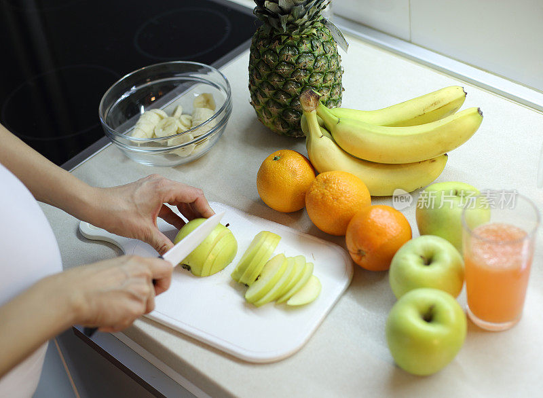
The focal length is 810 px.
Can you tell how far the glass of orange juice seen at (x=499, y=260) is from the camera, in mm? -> The glass of orange juice seen at (x=499, y=260) sits about 778 millimeters away.
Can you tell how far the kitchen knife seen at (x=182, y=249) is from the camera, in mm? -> The kitchen knife seen at (x=182, y=249) sits about 865 millimeters away.
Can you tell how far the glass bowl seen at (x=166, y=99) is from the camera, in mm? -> The glass bowl seen at (x=166, y=99) sits about 1203 millimeters away.
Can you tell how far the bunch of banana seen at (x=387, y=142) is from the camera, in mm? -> The bunch of banana seen at (x=387, y=142) sits about 947 millimeters away.
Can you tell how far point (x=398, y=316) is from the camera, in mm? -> Point (x=398, y=316) sits about 783 millimeters away.
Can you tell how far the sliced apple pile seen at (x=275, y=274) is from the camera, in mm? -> The sliced apple pile seen at (x=275, y=274) sits about 883 millimeters away.
